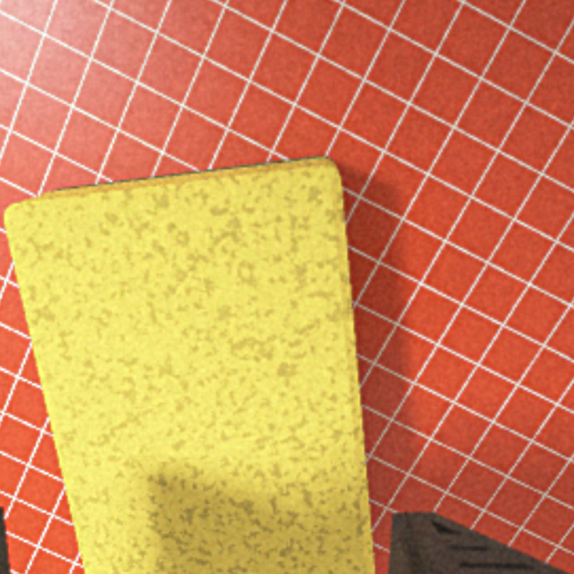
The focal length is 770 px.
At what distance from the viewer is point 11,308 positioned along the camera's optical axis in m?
0.188

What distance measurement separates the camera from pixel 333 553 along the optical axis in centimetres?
16.7

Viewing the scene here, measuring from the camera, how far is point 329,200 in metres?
0.150

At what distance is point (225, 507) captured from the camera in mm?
165

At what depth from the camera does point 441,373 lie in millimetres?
189

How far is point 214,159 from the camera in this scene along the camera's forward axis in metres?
0.179

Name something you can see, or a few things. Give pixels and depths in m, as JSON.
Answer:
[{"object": "sponge", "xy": [204, 392], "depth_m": 0.159}]

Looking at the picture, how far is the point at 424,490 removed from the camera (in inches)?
7.73

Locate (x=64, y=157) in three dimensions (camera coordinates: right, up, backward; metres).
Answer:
(-0.052, 0.029, -0.180)

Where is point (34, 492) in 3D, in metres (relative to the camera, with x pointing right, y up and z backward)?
(-0.068, -0.055, -0.200)

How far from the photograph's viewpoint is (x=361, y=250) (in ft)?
0.599
